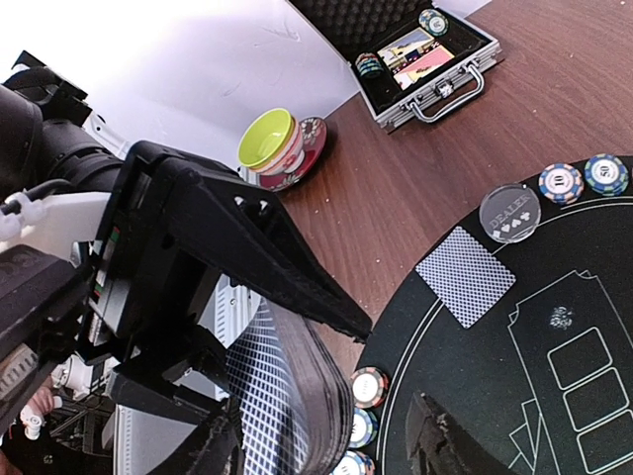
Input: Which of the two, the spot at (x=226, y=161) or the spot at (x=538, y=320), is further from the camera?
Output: spot at (x=226, y=161)
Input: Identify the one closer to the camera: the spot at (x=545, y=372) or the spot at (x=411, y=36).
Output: spot at (x=545, y=372)
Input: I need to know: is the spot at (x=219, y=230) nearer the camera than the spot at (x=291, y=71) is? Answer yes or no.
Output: yes
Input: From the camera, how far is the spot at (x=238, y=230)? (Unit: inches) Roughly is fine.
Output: 4
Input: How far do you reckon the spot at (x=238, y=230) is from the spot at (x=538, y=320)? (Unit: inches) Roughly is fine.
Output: 10
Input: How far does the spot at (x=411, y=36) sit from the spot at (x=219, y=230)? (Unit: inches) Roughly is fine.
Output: 21
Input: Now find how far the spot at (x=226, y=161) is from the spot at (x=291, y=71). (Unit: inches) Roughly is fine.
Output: 10
